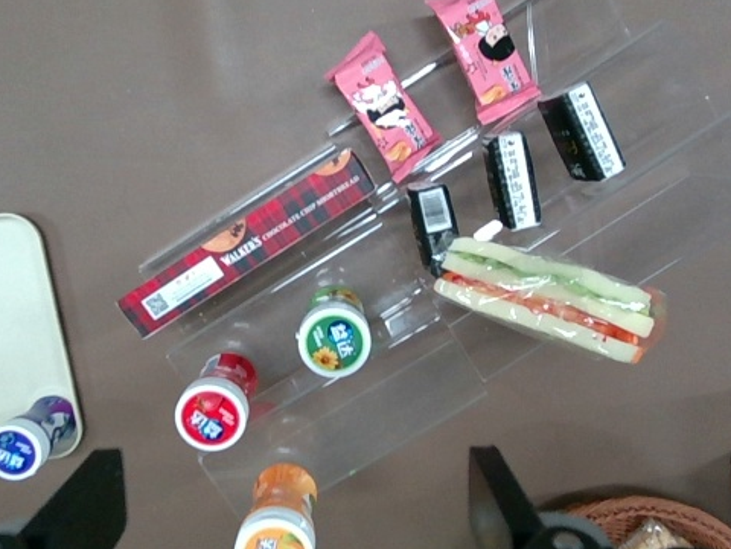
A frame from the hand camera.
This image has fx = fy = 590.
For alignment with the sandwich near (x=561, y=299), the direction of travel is right.
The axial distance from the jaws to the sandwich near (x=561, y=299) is 0.226 metres.
